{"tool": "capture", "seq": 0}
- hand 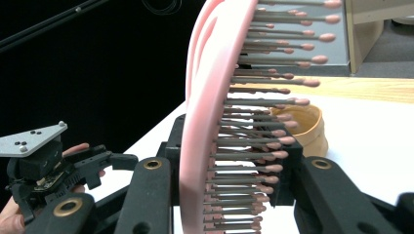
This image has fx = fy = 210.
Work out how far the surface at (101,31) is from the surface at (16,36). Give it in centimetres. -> 37.0
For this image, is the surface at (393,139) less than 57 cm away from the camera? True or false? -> True.
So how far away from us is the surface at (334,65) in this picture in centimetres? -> 138.0
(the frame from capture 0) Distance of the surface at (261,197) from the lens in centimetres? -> 7.9
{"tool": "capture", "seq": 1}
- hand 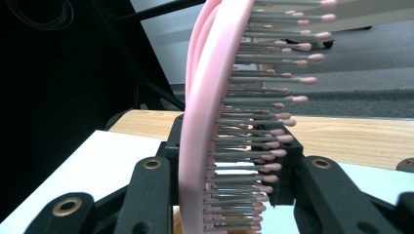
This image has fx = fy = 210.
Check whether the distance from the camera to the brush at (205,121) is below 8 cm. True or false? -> True.
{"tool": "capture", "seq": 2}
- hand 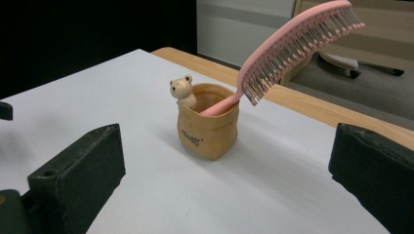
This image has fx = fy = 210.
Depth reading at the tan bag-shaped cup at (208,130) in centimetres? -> 25.1
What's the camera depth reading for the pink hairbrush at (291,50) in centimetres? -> 18.7
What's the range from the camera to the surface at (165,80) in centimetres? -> 45.8
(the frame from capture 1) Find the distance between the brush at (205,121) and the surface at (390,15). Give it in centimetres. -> 132.0
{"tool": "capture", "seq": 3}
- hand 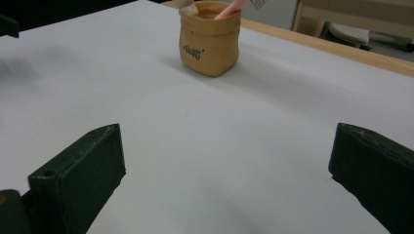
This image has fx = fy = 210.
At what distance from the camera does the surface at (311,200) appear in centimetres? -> 16.2
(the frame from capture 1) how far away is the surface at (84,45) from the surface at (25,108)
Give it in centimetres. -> 47.2
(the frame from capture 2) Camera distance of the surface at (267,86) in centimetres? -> 21.2
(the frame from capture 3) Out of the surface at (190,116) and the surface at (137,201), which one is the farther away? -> surface at (190,116)
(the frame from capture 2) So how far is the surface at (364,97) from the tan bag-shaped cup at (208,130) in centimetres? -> 160.0
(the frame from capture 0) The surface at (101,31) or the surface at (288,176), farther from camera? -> surface at (101,31)
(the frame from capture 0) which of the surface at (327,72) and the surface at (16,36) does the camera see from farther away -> surface at (327,72)
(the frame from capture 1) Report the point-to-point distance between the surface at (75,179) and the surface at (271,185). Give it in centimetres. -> 40.0
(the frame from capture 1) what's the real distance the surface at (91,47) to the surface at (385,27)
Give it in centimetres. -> 202.1
